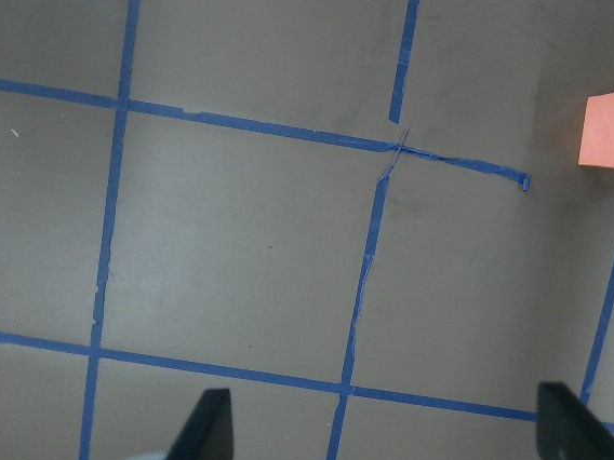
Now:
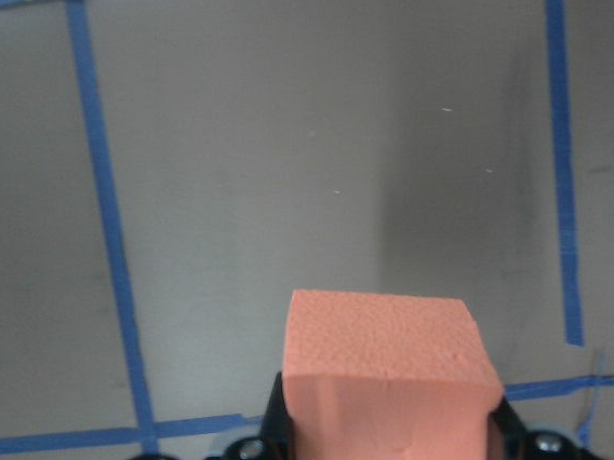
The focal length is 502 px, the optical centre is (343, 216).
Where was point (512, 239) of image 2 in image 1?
[371, 44]
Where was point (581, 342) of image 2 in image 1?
[397, 121]
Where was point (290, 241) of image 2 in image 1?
[240, 7]
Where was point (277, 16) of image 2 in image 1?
out of view
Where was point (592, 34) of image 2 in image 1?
out of view
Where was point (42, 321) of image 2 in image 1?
[77, 14]
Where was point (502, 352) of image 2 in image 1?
[348, 113]
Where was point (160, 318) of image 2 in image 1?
[150, 32]
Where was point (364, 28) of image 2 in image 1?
out of view
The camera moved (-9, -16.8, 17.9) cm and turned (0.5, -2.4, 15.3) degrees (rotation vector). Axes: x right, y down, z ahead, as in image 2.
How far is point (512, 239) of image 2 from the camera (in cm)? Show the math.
Match in image 1: (371, 44)
Lens distortion: small
With the camera's turn undone = (371, 44) rotated by (-0.5, 2.4, -15.3) degrees = (346, 45)
Shift in y = 45 − 239 = -194 px
Pixels from centre = 45 − 216 = -171 px
Depth = (focal length × move down − pixels from centre × move ahead) ÷ shift = (502 × (-16.8) − (-171) × 17.9) ÷ (-194) = (-8433.6 − (-3060.9)) ÷ (-194) = -5372.7 ÷ (-194) = 27.7 cm
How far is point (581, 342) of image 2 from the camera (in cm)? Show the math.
Match in image 1: (397, 121)
Lens distortion: small
With the camera's turn undone = (397, 121) rotated by (-0.5, 2.4, -15.3) degrees = (391, 111)
Shift in y = 111 − 342 = -231 px
Pixels from centre = 111 − 216 = -105 px
Depth = (focal length × move down − pixels from centre × move ahead) ÷ shift = (502 × (-16.8) − (-105) × 17.9) ÷ (-231) = (-8433.6 − (-1879.5)) ÷ (-231) = -6554.1 ÷ (-231) = 28.4 cm
